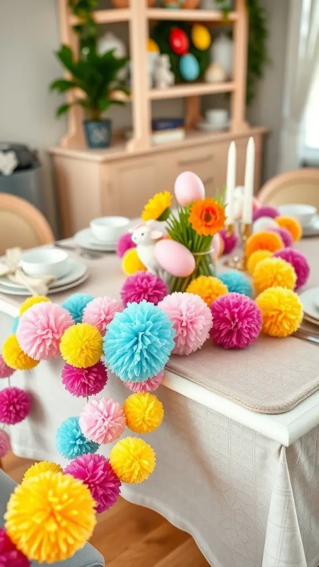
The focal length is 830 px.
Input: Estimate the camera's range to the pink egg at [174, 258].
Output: The camera is 5.7 feet from the pink egg at [174, 258].
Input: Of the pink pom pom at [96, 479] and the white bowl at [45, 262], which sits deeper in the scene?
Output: The white bowl is deeper.
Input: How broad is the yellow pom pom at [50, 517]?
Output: About 0.4 feet.
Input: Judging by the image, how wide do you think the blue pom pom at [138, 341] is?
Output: It's about 0.4 feet across.
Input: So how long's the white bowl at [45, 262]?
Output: 0.4 feet or so.
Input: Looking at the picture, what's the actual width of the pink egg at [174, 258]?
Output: I'd say 0.2 feet.
